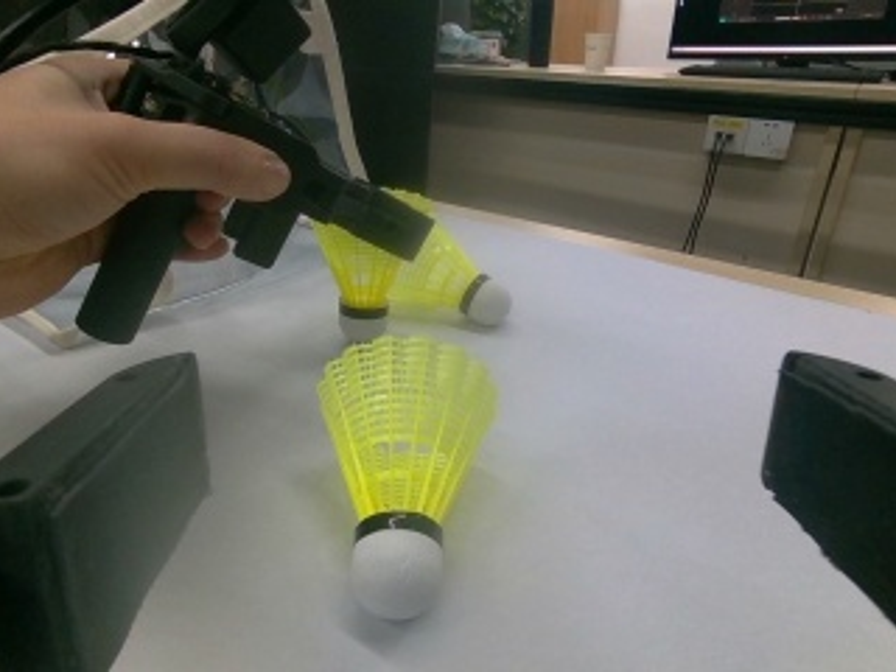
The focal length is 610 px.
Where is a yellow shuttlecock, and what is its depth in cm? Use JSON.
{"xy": [407, 393], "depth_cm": 20.1}
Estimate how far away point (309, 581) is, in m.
0.19
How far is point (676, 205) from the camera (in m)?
1.59
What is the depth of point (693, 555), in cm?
19.9
